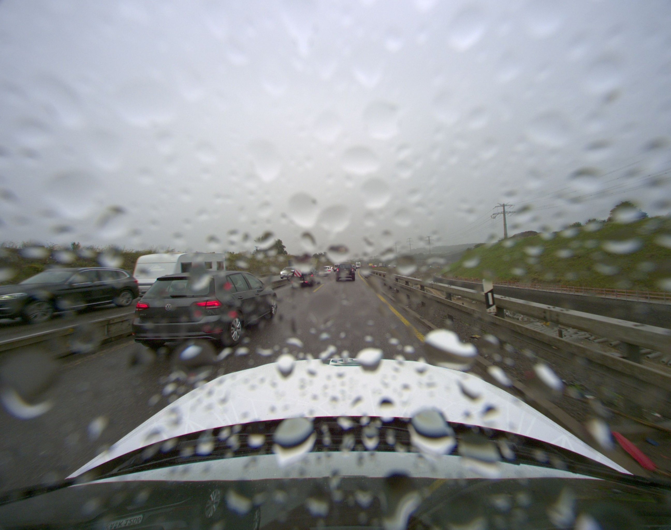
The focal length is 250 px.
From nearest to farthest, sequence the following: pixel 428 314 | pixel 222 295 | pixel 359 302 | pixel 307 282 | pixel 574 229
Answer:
pixel 222 295 < pixel 428 314 < pixel 359 302 < pixel 307 282 < pixel 574 229

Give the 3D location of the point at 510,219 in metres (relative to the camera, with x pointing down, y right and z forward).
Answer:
(-0.66, 2.60, 3.83)

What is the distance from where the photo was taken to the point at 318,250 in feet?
56.1

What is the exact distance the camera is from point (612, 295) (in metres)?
37.9

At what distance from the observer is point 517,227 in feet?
12.6

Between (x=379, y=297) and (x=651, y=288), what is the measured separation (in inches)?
1944

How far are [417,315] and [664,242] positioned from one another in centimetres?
6430

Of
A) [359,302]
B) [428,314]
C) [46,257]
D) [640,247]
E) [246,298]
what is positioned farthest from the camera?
[640,247]

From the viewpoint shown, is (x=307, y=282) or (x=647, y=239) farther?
(x=647, y=239)

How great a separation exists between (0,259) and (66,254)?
4707mm

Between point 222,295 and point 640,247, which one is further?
point 640,247

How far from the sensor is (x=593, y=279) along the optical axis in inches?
1831

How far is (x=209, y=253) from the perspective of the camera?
1728 cm

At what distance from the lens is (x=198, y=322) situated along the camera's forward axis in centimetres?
392

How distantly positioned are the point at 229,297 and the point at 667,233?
72591mm

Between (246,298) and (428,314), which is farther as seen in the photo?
(428,314)

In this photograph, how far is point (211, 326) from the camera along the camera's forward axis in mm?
4040

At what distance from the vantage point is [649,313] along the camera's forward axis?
33.0 metres

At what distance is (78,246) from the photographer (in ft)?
76.3

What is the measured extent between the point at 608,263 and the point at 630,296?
55.9ft

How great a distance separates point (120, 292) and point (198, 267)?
540 inches

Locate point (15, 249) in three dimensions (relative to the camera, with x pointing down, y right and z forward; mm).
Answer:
(-1032, -23581, 18241)

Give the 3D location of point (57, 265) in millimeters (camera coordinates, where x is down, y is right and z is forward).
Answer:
(178, -21836, 19419)
